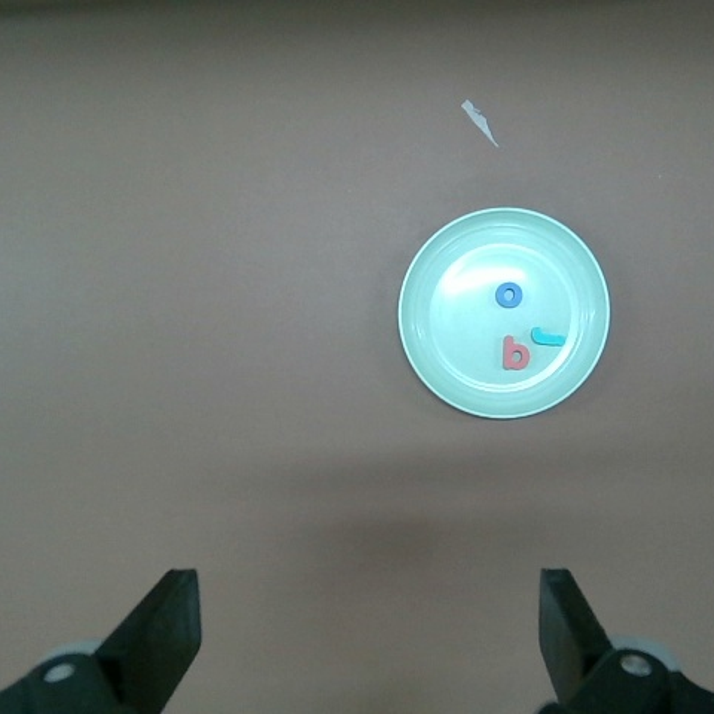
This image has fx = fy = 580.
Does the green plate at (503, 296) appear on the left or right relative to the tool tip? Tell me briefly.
Going by the photo, right.

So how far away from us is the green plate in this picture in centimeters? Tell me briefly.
About 55.5cm.

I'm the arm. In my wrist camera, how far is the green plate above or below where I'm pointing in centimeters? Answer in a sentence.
That's 9.2cm up, gripper frame.

